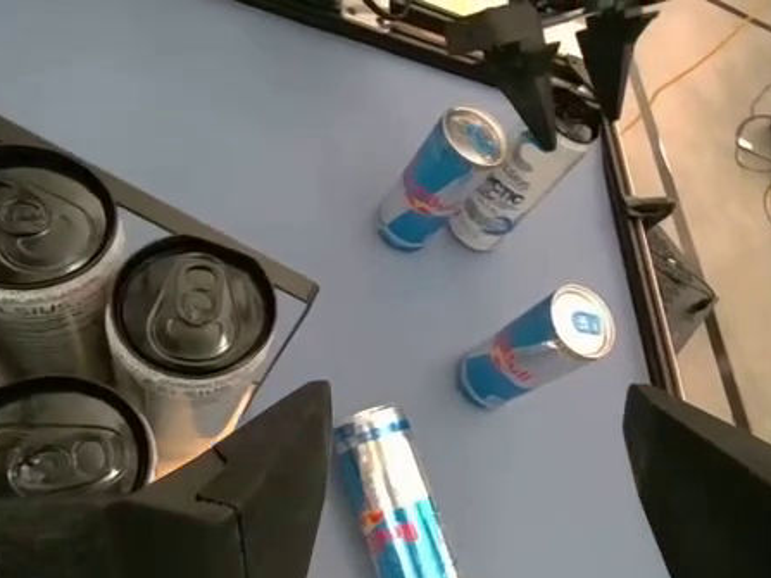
Input: Of the newest can at (14, 213) or the blue can at (559, 337), which would a right-moving sweep hit last?
Output: the blue can
Input: Would the blue can at (559, 337) lead if the blue can at (559, 337) and the newest can at (14, 213) got reeled in toward the camera together?
Output: no
Input: Which would a lidar pulse from the camera bounce back from sooner: the newest can at (14, 213) or the blue can at (559, 337)?
Output: the newest can
Input: For the longest reach from an image edge to the blue can at (559, 337), should the arm enter from the left or right edge?
Output: left
Input: If your eyes travel down the frame, which of the newest can at (14, 213) or the blue can at (559, 337) is the final one they meet?
Output: the blue can
